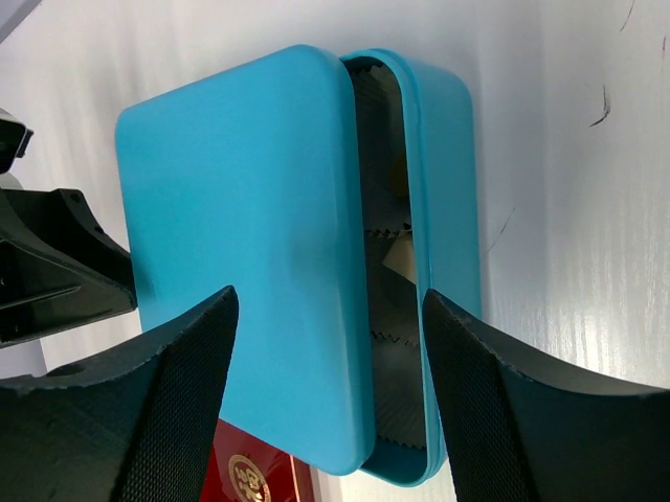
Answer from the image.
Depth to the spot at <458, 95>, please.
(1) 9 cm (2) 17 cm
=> 2
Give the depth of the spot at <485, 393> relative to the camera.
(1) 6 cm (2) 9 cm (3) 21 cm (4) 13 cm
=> 2
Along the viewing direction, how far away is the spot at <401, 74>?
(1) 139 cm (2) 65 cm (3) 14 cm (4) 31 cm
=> 3
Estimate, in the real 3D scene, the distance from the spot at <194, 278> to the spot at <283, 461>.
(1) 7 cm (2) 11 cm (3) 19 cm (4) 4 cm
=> 3
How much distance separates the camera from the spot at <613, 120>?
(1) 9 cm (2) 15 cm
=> 2
